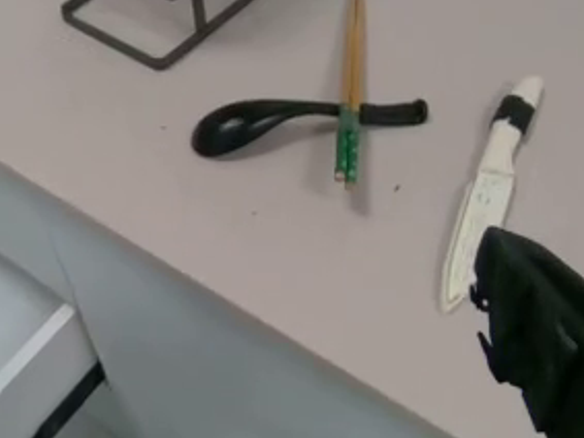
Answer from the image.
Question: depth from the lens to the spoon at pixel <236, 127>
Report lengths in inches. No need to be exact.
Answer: 18in

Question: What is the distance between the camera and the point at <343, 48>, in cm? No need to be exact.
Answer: 55cm

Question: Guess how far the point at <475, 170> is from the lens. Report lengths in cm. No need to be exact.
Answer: 48cm

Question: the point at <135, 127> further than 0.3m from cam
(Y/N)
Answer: Y

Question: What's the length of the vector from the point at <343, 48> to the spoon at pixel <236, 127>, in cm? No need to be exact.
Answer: 13cm

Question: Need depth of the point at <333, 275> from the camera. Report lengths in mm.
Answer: 423mm

